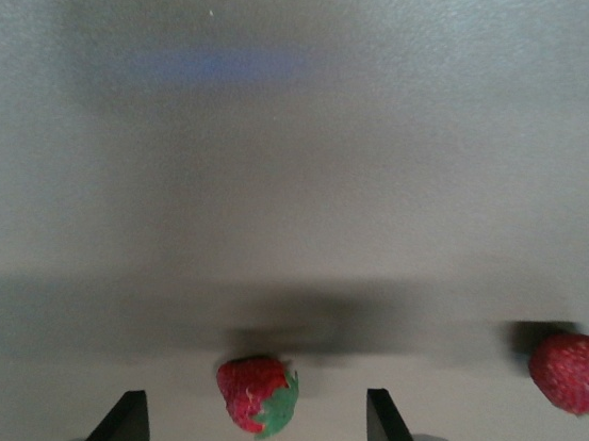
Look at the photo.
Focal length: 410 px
wrist cam: the red strawberry @ column 576, row 369 above or below the jaws' center line, how far
(Unit: mm)
Up 16 millimeters.
what sideways move puts the gripper in line with the red strawberry @ column 576, row 369?
A: right 121 millimeters
B: left 121 millimeters
A: right 121 millimeters
